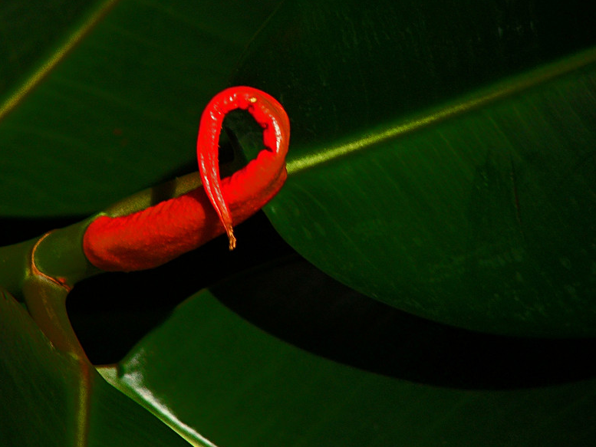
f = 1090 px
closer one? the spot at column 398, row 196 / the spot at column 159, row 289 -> The spot at column 398, row 196
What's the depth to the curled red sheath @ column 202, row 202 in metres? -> 0.283 meters
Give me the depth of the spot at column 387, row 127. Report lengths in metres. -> 0.323 meters
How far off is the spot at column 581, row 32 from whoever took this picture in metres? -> 0.302 meters
